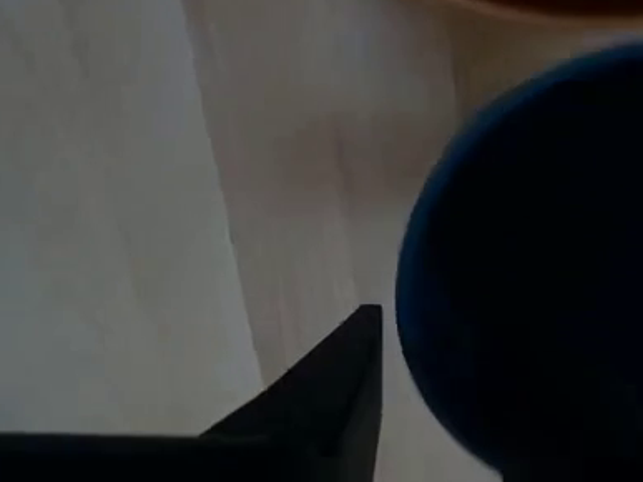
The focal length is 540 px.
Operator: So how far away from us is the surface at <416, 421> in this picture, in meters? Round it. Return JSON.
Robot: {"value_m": 0.22}
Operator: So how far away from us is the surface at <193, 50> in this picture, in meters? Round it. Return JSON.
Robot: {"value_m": 0.21}
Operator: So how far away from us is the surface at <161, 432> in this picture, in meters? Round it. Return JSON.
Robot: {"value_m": 0.25}
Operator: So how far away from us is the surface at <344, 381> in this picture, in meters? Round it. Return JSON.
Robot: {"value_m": 0.07}
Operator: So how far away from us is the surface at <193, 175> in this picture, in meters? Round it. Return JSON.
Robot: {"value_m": 0.22}
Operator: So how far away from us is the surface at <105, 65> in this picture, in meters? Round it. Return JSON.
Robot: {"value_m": 0.21}
